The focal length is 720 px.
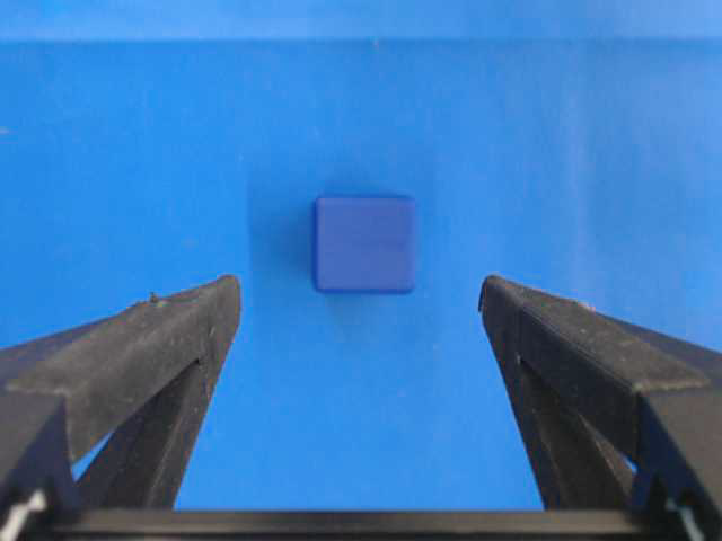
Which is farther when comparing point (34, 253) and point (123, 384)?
point (34, 253)

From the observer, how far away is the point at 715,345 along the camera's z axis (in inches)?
12.94

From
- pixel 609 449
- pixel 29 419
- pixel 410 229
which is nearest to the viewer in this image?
pixel 29 419

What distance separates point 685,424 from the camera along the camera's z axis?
8.8 centimetres

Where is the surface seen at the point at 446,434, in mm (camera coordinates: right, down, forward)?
(45, 77, 329)

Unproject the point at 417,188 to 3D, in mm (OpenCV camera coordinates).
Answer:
(31, -34, 322)

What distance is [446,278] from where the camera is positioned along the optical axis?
32.5cm

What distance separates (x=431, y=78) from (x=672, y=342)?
227 millimetres

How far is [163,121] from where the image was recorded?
31.7 centimetres

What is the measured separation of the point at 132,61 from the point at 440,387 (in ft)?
0.656

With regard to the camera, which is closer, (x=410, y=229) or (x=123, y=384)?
(x=123, y=384)

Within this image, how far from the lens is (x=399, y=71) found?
0.316 m

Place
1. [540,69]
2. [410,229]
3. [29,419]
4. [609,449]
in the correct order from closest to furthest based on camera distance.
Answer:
[29,419] → [609,449] → [410,229] → [540,69]

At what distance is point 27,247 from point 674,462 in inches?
11.69

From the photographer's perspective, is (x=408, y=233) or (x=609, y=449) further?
(x=408, y=233)

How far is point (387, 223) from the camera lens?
0.273 metres

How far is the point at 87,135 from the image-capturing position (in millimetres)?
317

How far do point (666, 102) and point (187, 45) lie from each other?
8.41 inches

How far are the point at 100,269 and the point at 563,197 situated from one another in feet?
0.689

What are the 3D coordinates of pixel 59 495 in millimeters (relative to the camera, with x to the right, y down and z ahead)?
(-36, 29, 89)

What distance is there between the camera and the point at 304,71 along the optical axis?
316 mm

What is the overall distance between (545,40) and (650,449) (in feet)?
0.866

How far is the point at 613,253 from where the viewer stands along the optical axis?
0.325 metres
